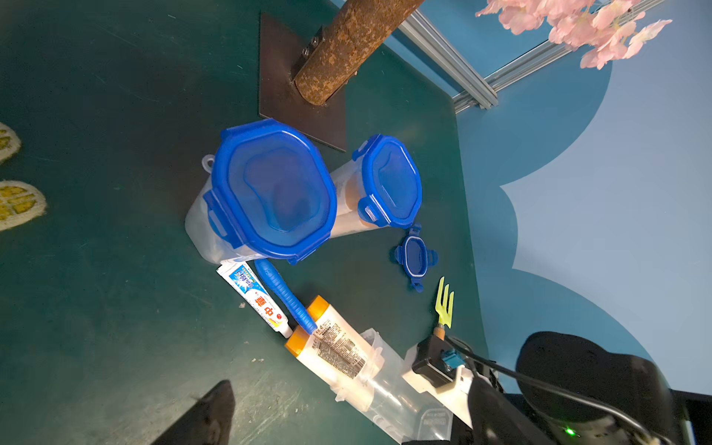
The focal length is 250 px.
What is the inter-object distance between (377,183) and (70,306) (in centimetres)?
26.1

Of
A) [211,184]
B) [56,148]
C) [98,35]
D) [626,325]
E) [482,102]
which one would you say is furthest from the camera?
[482,102]

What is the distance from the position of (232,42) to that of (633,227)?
0.77 meters

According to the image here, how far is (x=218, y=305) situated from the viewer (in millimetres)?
260

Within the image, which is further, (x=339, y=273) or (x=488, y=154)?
(x=488, y=154)

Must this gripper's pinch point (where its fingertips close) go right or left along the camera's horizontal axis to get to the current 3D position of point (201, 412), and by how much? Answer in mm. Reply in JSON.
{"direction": "left", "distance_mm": 46}

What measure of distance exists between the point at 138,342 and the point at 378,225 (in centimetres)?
23.3

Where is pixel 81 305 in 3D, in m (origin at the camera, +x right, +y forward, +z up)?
(-0.211, 0.196, -0.045)

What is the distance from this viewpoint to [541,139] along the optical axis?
1.950 feet

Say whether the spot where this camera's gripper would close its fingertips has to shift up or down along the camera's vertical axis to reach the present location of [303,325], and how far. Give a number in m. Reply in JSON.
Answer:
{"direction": "down", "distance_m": 0.040}

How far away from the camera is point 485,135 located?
67.6 centimetres

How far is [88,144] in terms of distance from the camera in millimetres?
207

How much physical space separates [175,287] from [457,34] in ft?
2.14

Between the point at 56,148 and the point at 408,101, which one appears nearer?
the point at 56,148

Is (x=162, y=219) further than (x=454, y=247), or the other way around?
(x=454, y=247)

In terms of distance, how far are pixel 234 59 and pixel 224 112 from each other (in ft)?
0.22

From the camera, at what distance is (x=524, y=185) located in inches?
24.46

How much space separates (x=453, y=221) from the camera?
629 mm

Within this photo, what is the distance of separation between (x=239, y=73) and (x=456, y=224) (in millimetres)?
549

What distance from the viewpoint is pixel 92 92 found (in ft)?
0.70

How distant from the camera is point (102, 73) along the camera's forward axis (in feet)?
0.71

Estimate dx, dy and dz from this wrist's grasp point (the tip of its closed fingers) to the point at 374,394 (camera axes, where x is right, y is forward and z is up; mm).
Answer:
(29, 212, -124)

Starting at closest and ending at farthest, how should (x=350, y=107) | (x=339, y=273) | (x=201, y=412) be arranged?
(x=201, y=412), (x=339, y=273), (x=350, y=107)

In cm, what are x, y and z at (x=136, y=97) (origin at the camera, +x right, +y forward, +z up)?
(-19.8, 23.1, 12.6)

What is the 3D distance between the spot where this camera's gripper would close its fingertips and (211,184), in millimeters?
128

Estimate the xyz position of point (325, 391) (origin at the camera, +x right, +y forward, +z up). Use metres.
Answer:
(-0.034, 0.333, -0.185)

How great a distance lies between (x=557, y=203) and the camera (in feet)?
1.90
